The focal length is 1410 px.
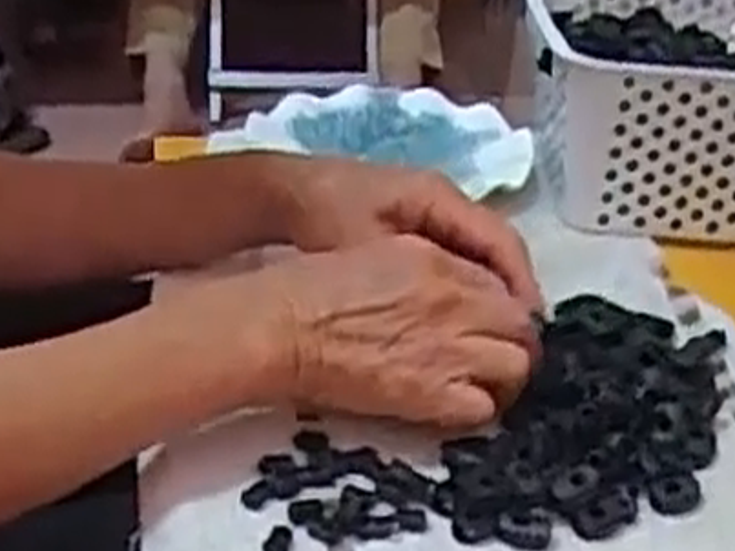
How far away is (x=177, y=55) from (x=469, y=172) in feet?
3.674

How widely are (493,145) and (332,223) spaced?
0.788ft

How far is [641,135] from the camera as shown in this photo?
0.785 meters

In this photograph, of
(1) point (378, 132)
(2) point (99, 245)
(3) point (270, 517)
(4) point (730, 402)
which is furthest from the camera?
(1) point (378, 132)

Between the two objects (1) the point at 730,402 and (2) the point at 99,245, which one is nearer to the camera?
(1) the point at 730,402

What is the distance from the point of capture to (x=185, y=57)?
1925 mm

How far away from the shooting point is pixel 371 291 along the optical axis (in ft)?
1.994

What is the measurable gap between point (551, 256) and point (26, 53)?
1.515 meters

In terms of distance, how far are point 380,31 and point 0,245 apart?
1.486 m

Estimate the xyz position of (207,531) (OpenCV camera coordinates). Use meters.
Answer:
(-0.065, 0.103, 0.575)

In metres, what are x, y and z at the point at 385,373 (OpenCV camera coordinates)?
(0.008, 0.042, 0.608)

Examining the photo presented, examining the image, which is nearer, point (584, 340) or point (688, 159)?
point (584, 340)

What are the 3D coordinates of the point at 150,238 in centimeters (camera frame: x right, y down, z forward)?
(-11.4, -2.0, 74.7)

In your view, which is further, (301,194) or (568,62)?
(568,62)

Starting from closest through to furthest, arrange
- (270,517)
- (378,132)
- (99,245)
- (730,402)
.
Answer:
(270,517) < (730,402) < (99,245) < (378,132)

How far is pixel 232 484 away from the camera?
593 millimetres

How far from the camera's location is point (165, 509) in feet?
1.945

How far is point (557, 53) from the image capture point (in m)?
0.814

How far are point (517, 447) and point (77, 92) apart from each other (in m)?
1.626

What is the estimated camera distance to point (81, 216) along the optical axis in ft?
2.443

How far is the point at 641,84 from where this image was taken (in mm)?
769

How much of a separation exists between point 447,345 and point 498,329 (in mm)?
28

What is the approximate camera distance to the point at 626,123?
780 millimetres
